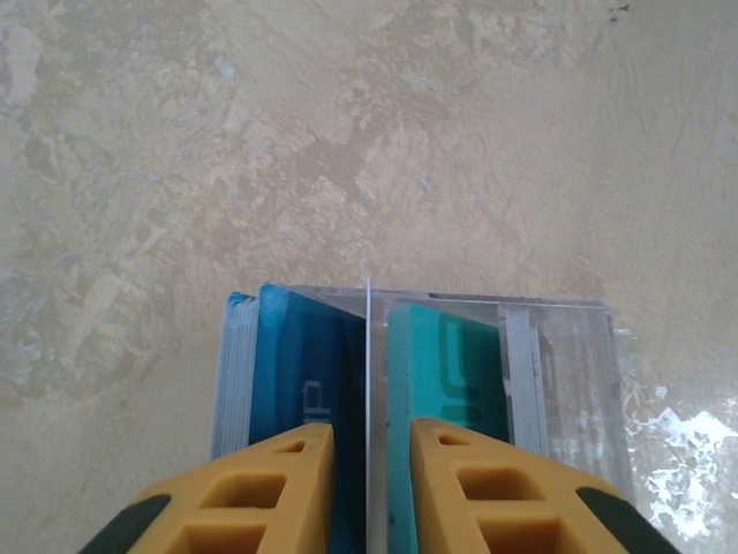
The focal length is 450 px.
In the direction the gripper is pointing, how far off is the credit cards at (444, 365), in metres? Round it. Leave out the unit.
0.03
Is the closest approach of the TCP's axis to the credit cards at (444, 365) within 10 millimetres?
no
